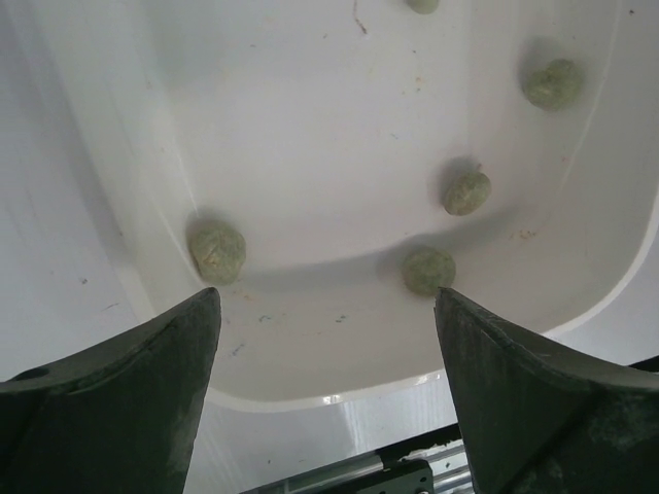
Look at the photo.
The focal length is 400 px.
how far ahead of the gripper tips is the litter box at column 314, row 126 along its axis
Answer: 12.2 cm
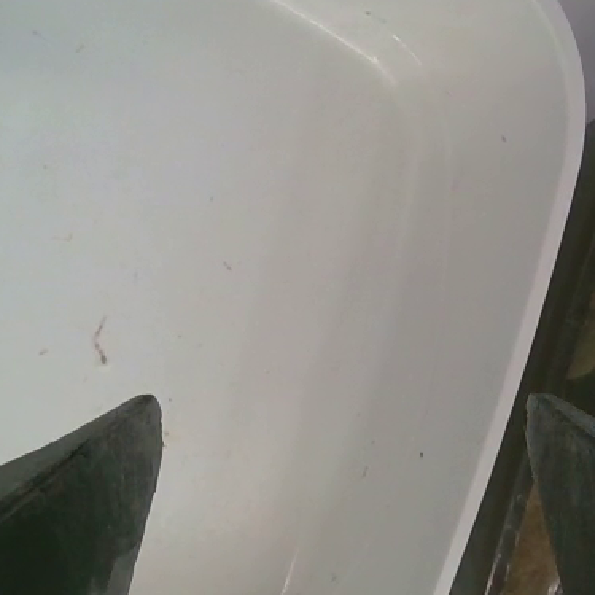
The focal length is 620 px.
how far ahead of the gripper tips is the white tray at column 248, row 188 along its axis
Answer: 12.6 cm
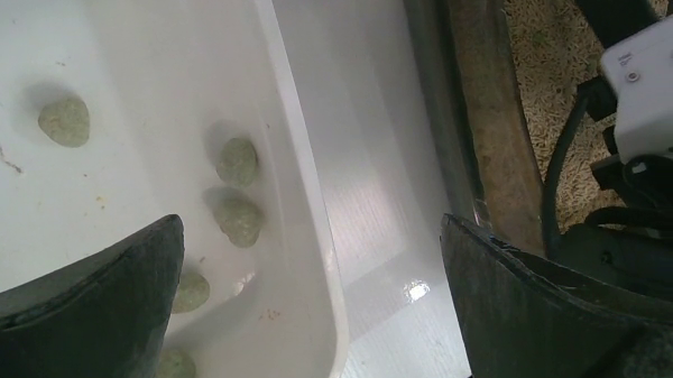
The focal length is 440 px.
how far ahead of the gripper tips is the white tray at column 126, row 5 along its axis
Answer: 13.8 cm
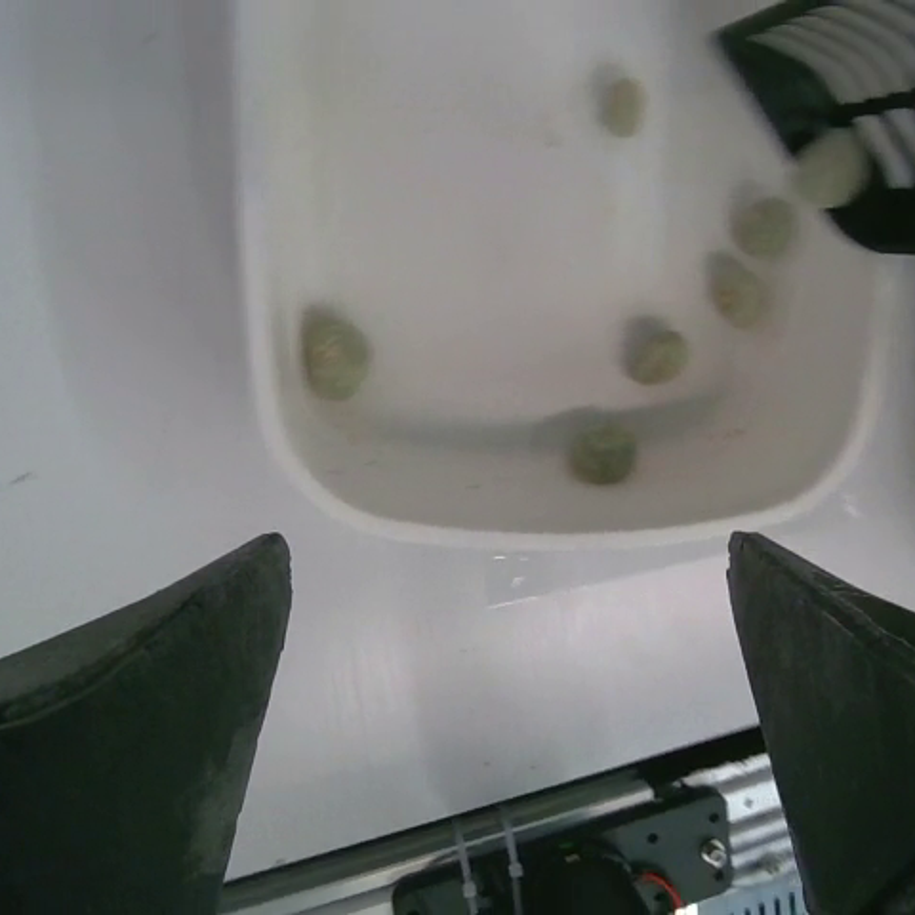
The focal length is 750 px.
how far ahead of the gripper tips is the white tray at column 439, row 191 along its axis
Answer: 24.1 cm
